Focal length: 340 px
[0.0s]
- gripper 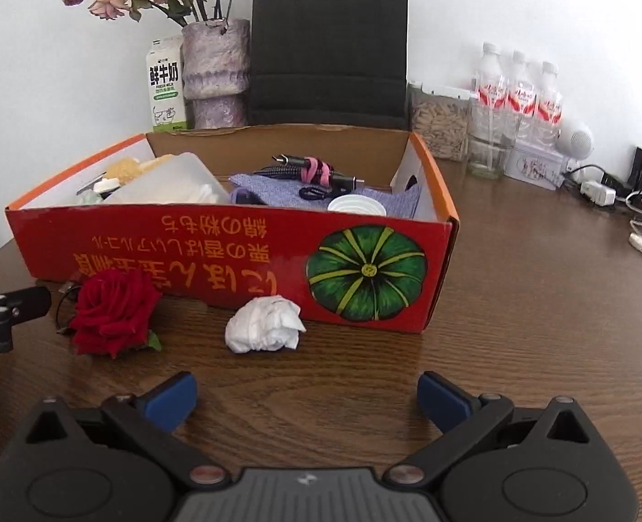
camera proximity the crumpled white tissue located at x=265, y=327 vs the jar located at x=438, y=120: The crumpled white tissue
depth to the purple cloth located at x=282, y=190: 25.7 cm
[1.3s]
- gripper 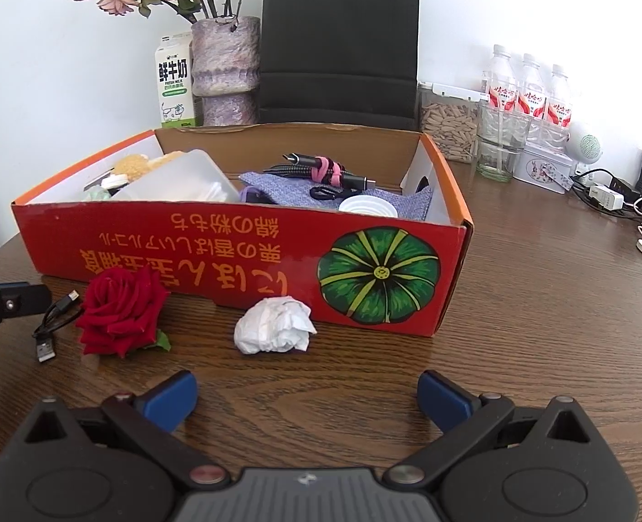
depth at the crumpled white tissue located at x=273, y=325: 16.0 cm
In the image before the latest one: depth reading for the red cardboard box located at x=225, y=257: 17.5 cm
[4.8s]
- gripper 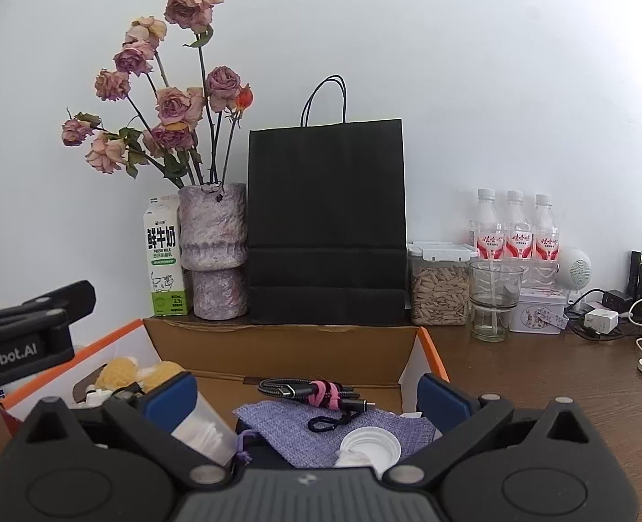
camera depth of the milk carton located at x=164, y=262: 60.4 cm
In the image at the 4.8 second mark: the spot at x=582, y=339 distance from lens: 42.0 cm
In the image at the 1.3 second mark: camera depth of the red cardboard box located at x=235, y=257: 17.3 cm
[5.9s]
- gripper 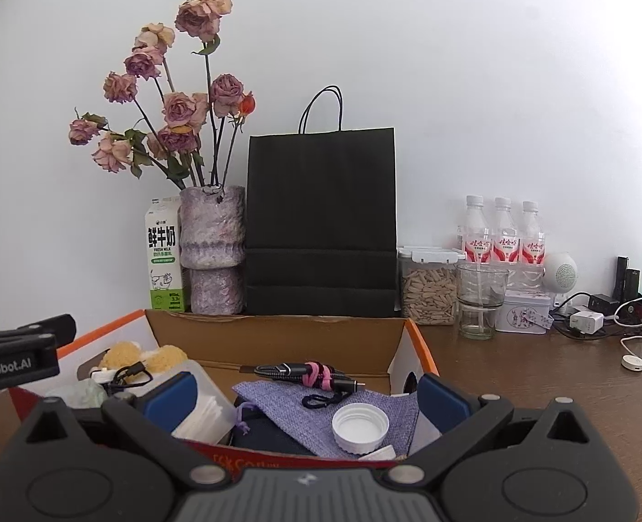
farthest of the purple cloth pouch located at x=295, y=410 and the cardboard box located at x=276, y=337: The cardboard box
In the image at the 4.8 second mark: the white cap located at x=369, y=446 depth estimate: 19.8 cm
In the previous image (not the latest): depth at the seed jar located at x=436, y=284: 51.6 cm
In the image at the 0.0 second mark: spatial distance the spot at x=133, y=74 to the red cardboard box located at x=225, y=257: 74.6 cm
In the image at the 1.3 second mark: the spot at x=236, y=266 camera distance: 17.7 cm
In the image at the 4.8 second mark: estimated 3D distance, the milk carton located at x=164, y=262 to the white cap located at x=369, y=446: 53.9 cm
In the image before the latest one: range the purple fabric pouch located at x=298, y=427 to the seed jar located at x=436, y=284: 36.4 cm
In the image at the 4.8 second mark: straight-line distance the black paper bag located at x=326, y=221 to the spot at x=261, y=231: 10.8 cm
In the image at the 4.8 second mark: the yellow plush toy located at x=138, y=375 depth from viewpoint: 25.9 cm
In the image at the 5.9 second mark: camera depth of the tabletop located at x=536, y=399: 29.1 cm
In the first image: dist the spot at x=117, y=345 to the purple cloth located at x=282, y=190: 16.3 cm
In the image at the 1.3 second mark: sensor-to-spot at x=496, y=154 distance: 45.2 cm
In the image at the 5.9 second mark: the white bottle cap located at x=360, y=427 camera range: 21.4 cm
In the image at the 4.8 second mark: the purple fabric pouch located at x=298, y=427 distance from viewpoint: 22.3 cm
